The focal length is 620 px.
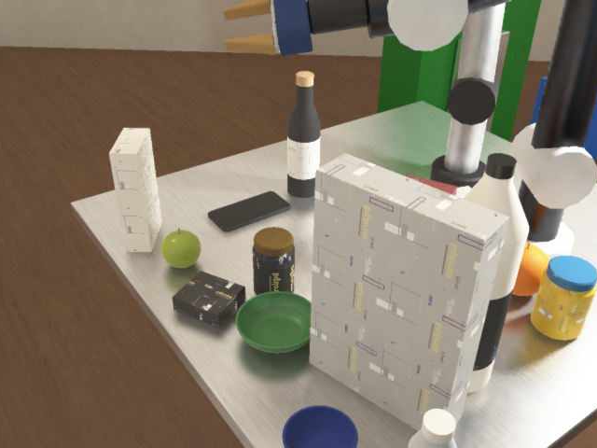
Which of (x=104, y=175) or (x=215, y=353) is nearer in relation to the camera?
(x=215, y=353)

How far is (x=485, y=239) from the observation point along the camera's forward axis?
22.14 inches

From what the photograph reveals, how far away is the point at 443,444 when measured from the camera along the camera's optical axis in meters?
0.575

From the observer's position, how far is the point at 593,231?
1.099m

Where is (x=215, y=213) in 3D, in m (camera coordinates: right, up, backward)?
(-0.148, 0.019, -1.114)

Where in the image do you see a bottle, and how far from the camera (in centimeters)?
(303,140), 111.1 centimeters

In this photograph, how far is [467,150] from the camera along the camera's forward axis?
1.166 meters

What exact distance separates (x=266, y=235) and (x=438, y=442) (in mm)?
414

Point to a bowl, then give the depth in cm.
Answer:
(275,321), 88.9 cm

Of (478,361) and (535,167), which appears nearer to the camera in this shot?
(478,361)

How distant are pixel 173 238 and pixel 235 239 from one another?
12.9 cm

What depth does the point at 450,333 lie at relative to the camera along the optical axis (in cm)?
63.7

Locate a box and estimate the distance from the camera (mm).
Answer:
(136,189), 962 mm

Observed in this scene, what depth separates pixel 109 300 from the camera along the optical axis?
2.099m

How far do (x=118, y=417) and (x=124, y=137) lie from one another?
39.51 inches

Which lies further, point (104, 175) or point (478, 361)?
point (104, 175)

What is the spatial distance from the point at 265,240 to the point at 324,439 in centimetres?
29.0

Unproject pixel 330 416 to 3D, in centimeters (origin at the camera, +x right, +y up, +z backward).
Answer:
(3.8, -22.6, -73.1)

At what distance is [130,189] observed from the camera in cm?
96.3

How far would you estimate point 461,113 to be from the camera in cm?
111.7

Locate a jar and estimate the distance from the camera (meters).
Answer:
(273, 260), 0.880 meters
